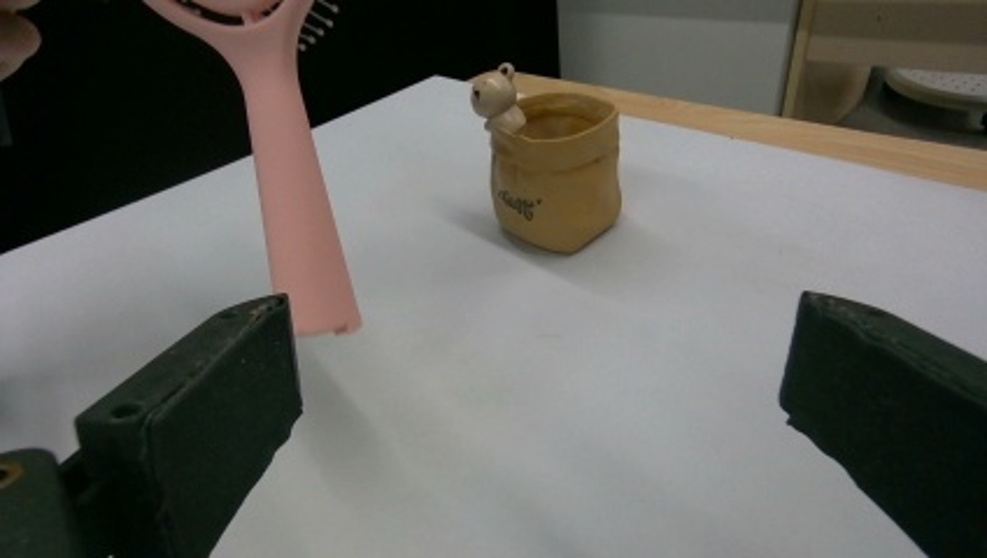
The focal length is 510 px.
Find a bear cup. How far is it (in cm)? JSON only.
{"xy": [555, 170], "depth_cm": 28.0}
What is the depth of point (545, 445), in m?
0.214
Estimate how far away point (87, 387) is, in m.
0.293
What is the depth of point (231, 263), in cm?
37.6
